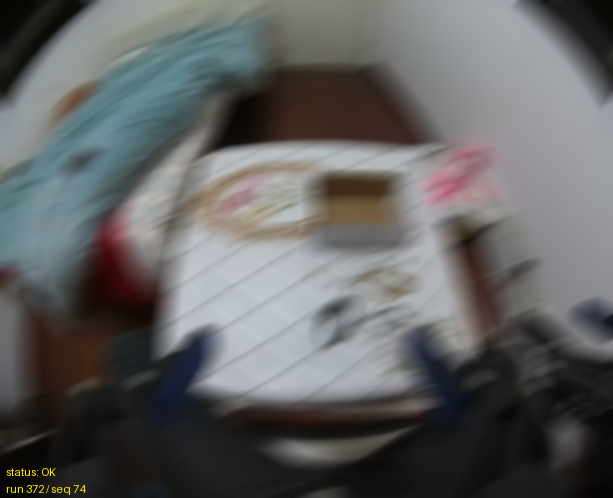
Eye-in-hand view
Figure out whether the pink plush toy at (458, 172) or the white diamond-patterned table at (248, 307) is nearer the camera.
white diamond-patterned table
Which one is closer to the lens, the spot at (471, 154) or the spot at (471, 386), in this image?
spot at (471, 386)
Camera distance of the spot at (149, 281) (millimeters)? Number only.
461
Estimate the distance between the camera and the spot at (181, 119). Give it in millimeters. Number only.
481
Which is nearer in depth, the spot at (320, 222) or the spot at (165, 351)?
spot at (165, 351)
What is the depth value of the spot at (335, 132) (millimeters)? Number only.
1214
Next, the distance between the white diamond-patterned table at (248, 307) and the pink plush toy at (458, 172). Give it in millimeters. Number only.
921
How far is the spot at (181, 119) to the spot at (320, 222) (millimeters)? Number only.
479
